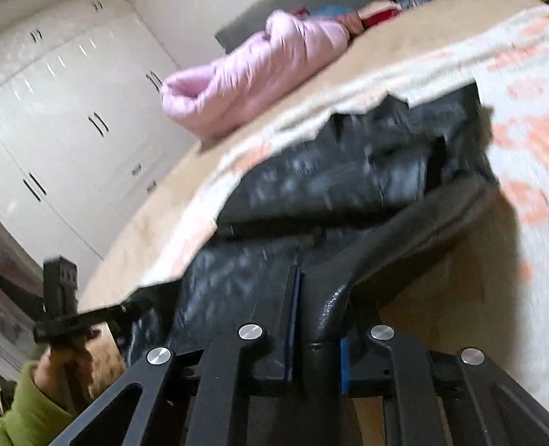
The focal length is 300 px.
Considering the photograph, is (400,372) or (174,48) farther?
(174,48)

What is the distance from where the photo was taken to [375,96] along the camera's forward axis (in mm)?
581

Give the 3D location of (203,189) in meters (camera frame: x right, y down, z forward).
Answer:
(-0.211, -0.096, 0.858)

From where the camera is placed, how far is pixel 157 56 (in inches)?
107.42

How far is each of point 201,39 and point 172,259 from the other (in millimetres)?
2764

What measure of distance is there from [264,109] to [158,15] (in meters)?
2.50

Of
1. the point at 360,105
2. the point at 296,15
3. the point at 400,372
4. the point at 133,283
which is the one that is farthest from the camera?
the point at 296,15

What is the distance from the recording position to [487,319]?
0.555 feet

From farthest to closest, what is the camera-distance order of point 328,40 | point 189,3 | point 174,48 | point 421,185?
point 174,48 → point 189,3 → point 328,40 → point 421,185

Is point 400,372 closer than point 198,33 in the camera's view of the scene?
Yes

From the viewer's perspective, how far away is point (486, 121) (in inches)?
12.10

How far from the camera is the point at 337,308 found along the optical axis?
0.09 metres

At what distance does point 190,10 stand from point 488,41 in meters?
2.89

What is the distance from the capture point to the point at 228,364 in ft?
0.23

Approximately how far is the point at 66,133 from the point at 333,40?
2245mm

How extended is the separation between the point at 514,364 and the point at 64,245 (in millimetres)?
2578

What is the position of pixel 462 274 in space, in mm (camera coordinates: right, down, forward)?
(155, 47, 208)

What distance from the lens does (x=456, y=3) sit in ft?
2.85

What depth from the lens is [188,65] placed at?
2850 millimetres

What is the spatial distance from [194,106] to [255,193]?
3.063 feet

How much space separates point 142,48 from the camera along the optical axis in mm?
2602

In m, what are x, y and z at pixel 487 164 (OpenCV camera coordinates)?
(0.222, -0.058, 0.248)

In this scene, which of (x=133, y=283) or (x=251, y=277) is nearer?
(x=251, y=277)
